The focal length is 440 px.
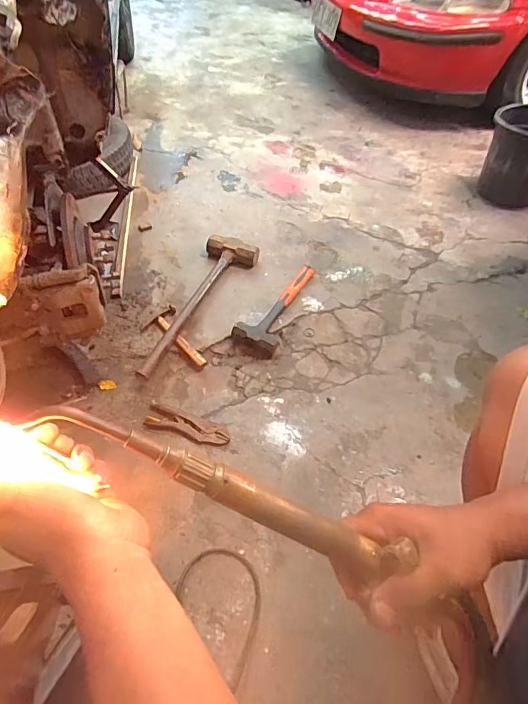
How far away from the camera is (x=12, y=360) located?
1.052 metres

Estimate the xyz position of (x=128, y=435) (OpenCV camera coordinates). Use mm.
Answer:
(-103, 62, 319)

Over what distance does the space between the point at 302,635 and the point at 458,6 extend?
2392 millimetres

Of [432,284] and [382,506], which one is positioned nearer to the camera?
[382,506]

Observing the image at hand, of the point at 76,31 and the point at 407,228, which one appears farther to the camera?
the point at 407,228

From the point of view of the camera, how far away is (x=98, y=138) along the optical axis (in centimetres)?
100.0

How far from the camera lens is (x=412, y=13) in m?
1.919

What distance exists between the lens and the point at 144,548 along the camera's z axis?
0.305 m

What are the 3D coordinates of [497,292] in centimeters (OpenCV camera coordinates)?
(67.8, -18.4, 141.7)

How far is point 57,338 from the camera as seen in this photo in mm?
795

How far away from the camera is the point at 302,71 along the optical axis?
2440mm

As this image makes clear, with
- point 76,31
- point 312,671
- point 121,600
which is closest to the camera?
point 121,600

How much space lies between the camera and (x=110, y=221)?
1.452 meters

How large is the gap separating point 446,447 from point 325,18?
2.175m

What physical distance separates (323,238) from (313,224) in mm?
84

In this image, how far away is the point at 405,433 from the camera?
1.042 metres

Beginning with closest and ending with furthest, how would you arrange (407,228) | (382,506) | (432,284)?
(382,506) → (432,284) → (407,228)

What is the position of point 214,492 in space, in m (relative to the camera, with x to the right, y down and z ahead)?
(-0.040, 0.106, 0.336)

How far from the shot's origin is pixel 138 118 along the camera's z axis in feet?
6.387

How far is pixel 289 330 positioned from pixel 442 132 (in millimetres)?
1459

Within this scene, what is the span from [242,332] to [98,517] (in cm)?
91.4

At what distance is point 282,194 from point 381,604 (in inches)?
60.68

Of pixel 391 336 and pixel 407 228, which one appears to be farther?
pixel 407 228
